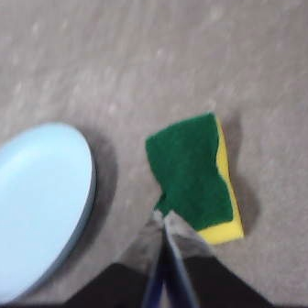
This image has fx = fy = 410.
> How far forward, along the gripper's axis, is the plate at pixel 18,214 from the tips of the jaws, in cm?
approx. 27 centimetres
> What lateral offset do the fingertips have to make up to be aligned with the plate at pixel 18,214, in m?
0.15 metres left
